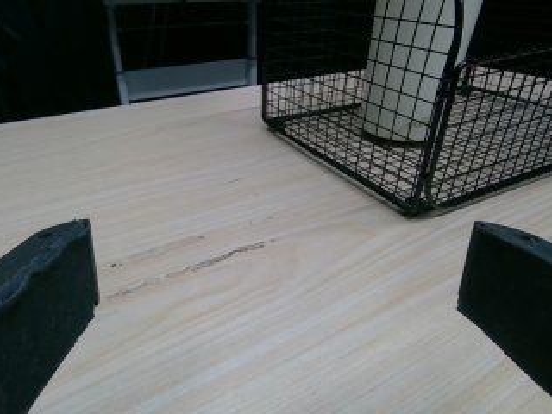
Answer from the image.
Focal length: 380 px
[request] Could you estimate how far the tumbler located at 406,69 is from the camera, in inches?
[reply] Approximately 12.6 in.
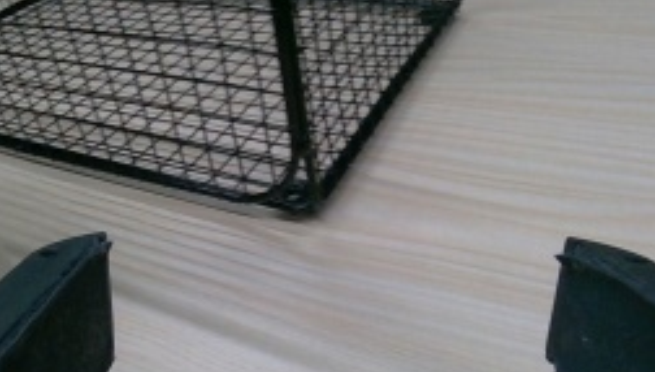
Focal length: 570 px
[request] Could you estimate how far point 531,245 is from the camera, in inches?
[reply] Approximately 7.8 in.
